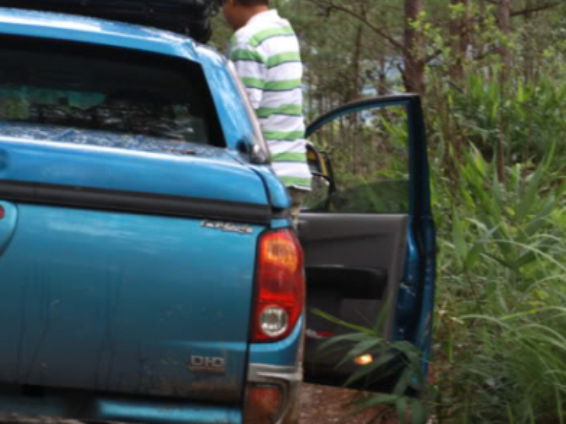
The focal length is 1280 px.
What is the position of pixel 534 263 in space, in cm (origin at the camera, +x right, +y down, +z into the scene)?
(103, 21, 523)

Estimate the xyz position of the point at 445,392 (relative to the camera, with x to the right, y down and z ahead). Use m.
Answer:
(0.69, 0.77, 5.43)

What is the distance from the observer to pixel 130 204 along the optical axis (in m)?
3.25

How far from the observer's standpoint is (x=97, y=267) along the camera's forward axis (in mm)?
3218

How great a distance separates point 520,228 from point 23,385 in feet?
8.94

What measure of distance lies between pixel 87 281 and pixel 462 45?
52.3ft

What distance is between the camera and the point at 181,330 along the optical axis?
3.25 metres

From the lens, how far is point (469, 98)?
10.2m

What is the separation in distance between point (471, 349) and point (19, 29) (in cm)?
234

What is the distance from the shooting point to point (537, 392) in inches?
182

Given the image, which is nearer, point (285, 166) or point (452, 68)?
point (285, 166)

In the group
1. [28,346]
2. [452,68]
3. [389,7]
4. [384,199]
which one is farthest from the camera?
[389,7]

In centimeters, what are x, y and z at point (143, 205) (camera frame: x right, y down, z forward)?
(-35, -2, 325)

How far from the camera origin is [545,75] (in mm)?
10860

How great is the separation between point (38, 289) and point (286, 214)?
0.69m

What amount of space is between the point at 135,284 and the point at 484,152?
7098 mm

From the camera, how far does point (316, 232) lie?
17.5ft

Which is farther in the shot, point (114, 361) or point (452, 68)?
point (452, 68)

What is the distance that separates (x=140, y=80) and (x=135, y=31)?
0.58 ft

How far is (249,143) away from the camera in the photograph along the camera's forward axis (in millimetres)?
4127

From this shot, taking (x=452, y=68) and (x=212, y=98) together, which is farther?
(x=452, y=68)

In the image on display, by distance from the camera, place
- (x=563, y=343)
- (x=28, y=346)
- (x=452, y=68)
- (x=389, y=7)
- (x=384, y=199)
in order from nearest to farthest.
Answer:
1. (x=28, y=346)
2. (x=563, y=343)
3. (x=384, y=199)
4. (x=452, y=68)
5. (x=389, y=7)

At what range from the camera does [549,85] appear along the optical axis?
1049 cm
